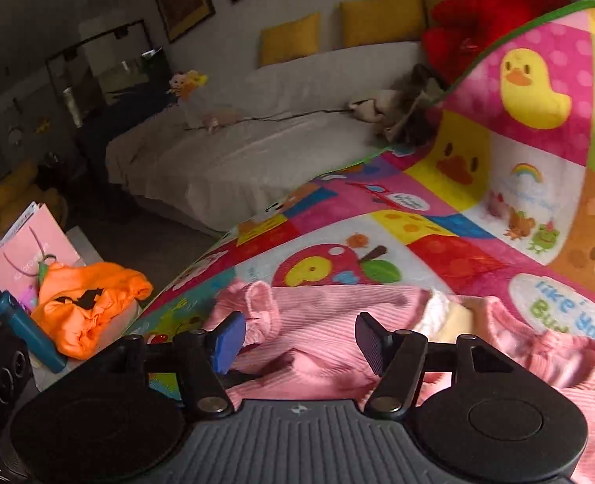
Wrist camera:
* **distance the surface at (x=206, y=133) to the surface at (x=292, y=45):** 67 cm
* **camera-to-surface at (x=502, y=214) distance:** 42 cm
* **the surface at (x=206, y=133) distance to camera:** 152 cm
* **the surface at (x=137, y=177) range from camera:** 158 cm
* **depth separation the surface at (x=424, y=213) to the surface at (x=292, y=45):** 80 cm
* **the surface at (x=299, y=239) camera distance:** 40 cm
* **straight-line distance the surface at (x=299, y=239) to the surface at (x=424, y=213):** 23 cm
* **estimated depth of the surface at (x=333, y=256):** 35 cm
